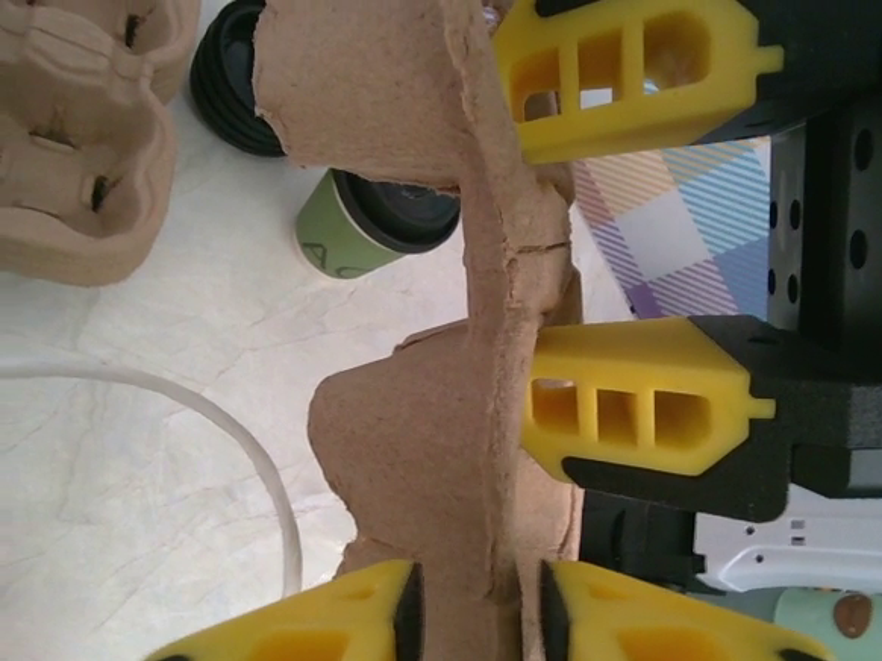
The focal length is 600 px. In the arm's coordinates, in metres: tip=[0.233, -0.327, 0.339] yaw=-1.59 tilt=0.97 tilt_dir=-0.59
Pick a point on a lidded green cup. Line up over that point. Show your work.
Lidded green cup: pixel (364, 222)
Going straight down, the gripper lands at: (124, 567)
Error right in the picture ≈ 0.077 m
Error up in the picture ≈ 0.194 m
Picture right, in the arm's axes = (cos(yaw), sin(yaw)) = (cos(-1.59), sin(-1.59)) = (-0.019, -1.000)
Picture up, in the arm's axes = (-sin(yaw), cos(yaw)) = (1.000, -0.019)
Move = error right · picture right + error up · picture up = 0.077 · (-0.019, -1.000) + 0.194 · (1.000, -0.019) = (0.193, -0.081) m
Target = tip + move = (0.233, -0.327) + (0.193, -0.081) = (0.426, -0.408) m
Distance to move = √(0.193² + (-0.081)²) = 0.209 m
Already lined up (within 0.02 m)? 0.209 ≥ 0.02, so no
